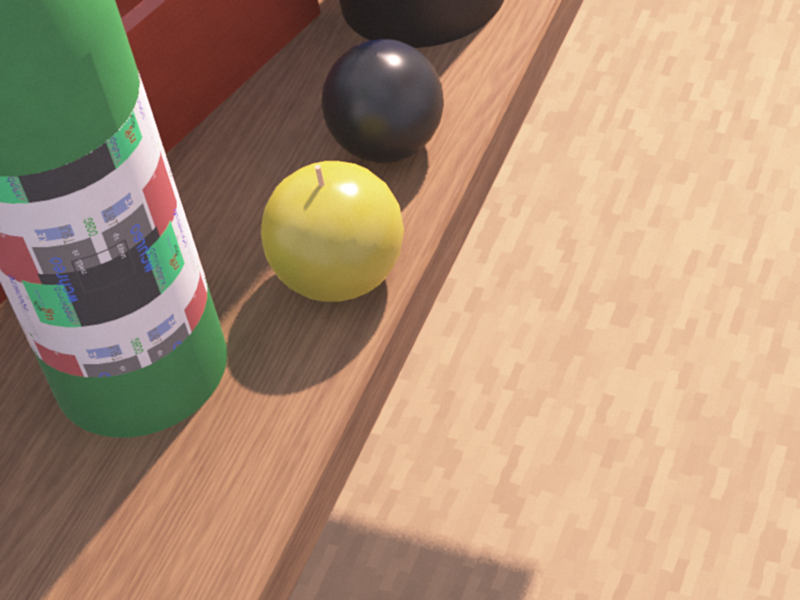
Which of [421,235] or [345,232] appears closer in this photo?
[345,232]

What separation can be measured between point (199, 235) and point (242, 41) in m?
0.114

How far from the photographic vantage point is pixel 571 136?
1.738m

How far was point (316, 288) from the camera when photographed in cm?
66.0

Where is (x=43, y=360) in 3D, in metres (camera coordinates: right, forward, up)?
(-0.143, 0.632, -0.024)

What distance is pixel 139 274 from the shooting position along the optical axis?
1.943ft

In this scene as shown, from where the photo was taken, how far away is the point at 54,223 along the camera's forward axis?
55.9cm

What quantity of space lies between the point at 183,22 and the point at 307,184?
0.437 ft

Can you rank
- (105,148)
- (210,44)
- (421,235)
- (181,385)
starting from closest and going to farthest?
(105,148) → (181,385) → (421,235) → (210,44)

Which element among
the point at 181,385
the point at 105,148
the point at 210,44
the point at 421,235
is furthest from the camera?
the point at 210,44

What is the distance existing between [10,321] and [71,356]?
0.102m

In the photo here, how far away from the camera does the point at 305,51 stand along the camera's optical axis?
2.649 feet

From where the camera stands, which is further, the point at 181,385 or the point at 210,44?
the point at 210,44

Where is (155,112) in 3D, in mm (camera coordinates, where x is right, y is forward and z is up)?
(-116, 750, 89)

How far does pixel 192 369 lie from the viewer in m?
0.643

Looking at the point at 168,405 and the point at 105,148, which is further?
the point at 168,405

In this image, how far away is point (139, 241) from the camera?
58.4cm

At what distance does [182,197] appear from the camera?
74.6 centimetres

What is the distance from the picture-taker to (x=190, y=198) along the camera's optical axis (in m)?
0.745

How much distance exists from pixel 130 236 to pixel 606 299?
3.413 feet

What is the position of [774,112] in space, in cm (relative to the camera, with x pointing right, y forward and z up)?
(41.0, 172.2, 20.5)

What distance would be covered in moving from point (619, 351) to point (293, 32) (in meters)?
0.784

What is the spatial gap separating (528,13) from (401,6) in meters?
0.070
